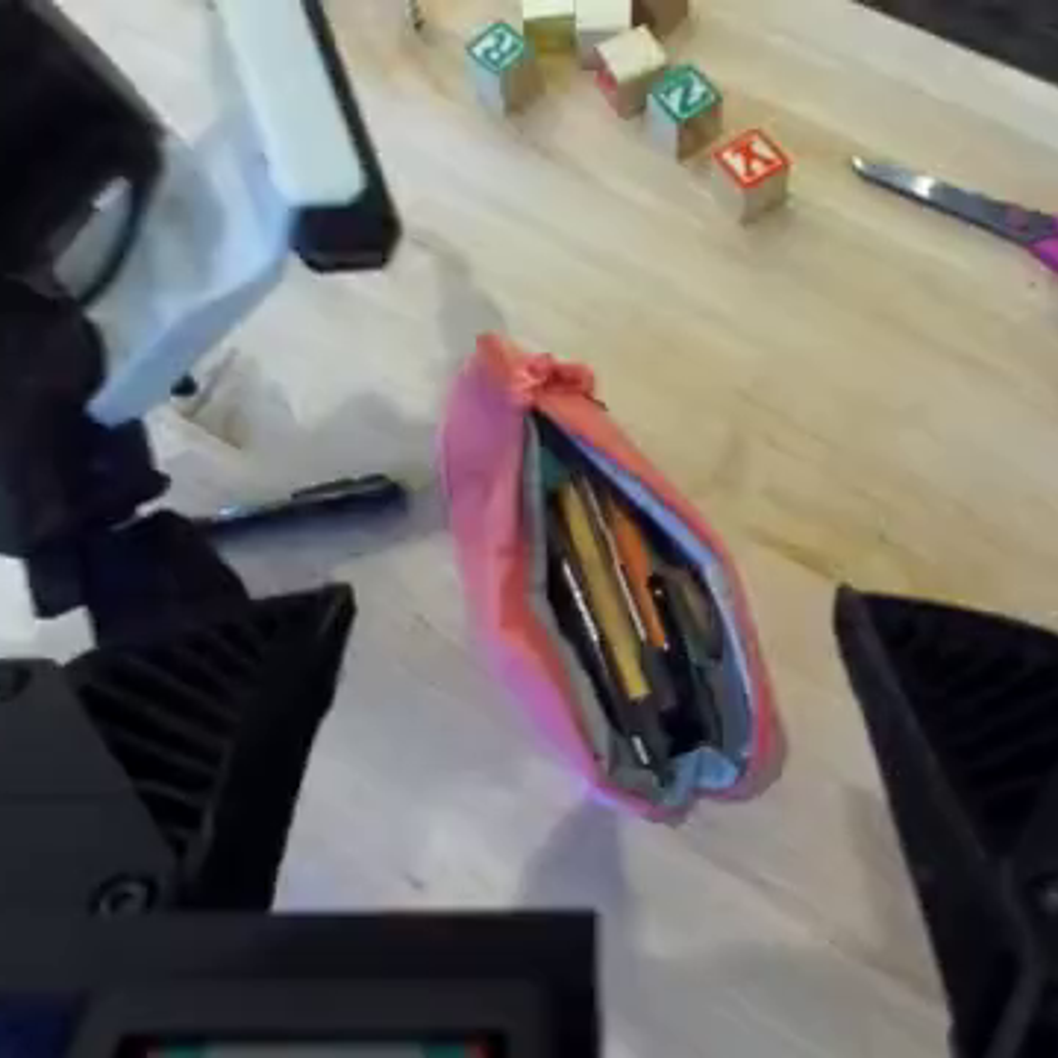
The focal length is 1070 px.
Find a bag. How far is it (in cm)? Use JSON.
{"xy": [606, 598], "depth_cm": 46.8}
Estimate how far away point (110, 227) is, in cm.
33.3
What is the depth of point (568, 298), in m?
0.564
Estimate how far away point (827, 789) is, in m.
0.473
